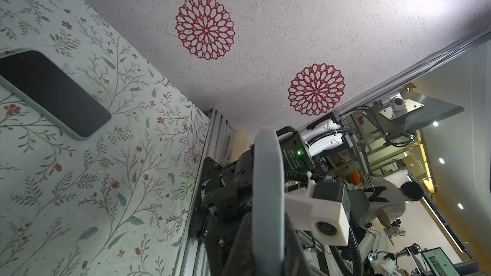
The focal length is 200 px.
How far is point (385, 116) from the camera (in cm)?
71.8
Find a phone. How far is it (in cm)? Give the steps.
Pixel: (38, 72)
Edges: (37, 111), (65, 74)
Span in the image = √((65 - 37)² + (111 - 74)²) = 46 px
Real span ≈ 7.8 cm
Depth = focal length × real span / span in the image = 200 × 7.8 / 46 = 33.9 cm
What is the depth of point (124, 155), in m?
0.371
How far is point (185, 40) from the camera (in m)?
0.592
